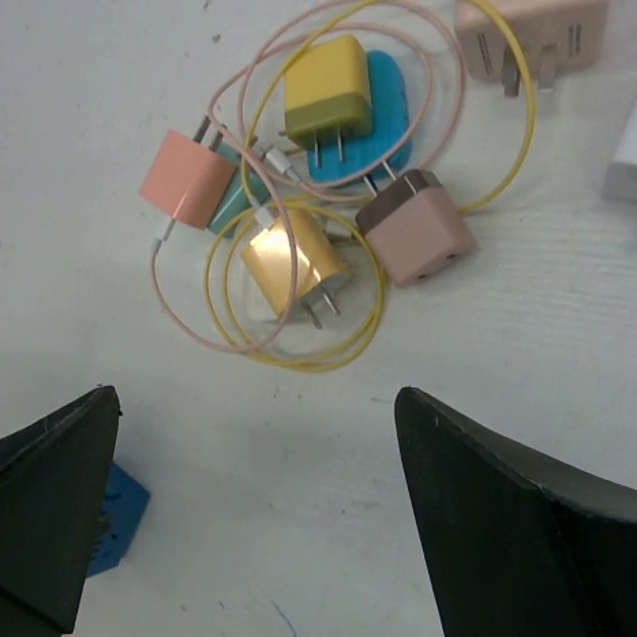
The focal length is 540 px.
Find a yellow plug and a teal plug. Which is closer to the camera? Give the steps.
Yellow plug: at (326, 82), depth ≈ 26.2 cm
Teal plug: at (236, 203), depth ≈ 31.0 cm
Compare the depths: 26.2 < 31.0
Closer: yellow plug
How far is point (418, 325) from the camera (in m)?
0.282
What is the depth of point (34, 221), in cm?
43.1
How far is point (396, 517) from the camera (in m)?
0.285
